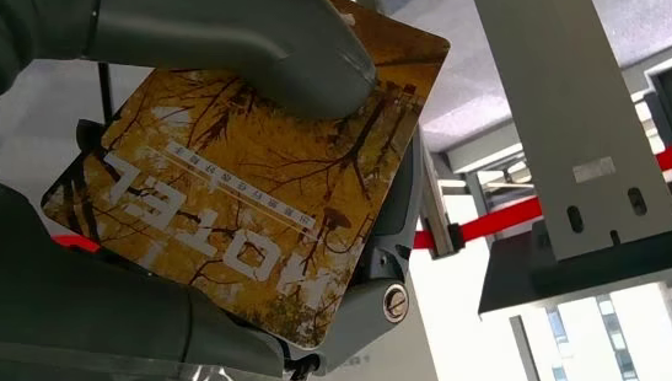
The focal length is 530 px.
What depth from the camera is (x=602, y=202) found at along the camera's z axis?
86.5cm

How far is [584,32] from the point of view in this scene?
3.012 feet

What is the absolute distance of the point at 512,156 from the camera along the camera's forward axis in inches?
136.91

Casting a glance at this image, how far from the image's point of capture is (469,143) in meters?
3.523

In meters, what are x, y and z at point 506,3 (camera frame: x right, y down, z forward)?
(0.328, -0.360, 0.996)

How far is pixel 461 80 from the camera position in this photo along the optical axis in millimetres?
2526

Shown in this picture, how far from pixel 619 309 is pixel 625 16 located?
1.822 m

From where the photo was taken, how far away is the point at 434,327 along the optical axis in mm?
2892

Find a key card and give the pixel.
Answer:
[245,205]

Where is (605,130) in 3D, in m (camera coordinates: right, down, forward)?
(0.459, -0.102, 0.882)

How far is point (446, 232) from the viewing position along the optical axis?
49.96 inches

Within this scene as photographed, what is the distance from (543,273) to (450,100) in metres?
1.988

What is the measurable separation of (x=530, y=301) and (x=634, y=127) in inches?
13.42

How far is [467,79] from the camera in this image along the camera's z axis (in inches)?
99.12

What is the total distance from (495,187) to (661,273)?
9.378 feet
